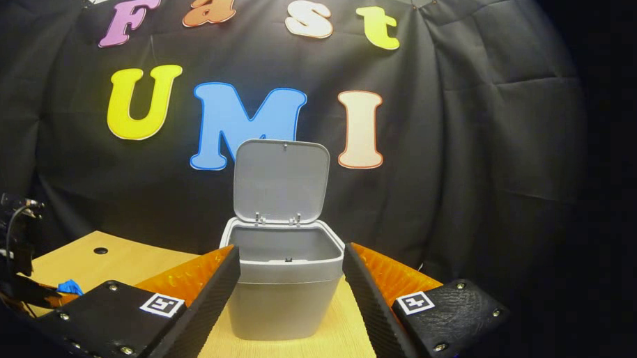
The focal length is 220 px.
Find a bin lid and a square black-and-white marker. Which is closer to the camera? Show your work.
Bin lid: at (281, 171), depth: about 44.7 cm
Square black-and-white marker: at (169, 304), depth: about 5.9 cm
Comparison: 5.9 < 44.7
Closer to the camera: square black-and-white marker
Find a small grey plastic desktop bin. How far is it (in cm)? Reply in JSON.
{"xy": [290, 244], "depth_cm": 47.0}
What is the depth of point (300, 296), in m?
0.279
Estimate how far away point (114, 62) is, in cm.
57.7
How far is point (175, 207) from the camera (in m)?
0.639
